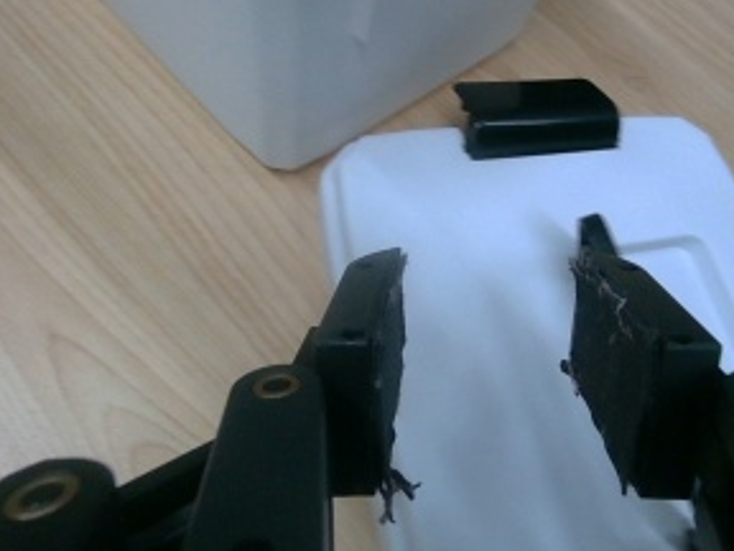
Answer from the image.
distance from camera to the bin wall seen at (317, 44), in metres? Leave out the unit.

0.171

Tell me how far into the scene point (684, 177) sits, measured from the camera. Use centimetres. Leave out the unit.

22.0

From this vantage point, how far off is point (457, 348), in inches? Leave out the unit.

7.0

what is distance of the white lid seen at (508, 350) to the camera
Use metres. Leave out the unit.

0.179

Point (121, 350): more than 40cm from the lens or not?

No.

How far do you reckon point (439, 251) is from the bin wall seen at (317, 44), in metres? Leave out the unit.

0.076

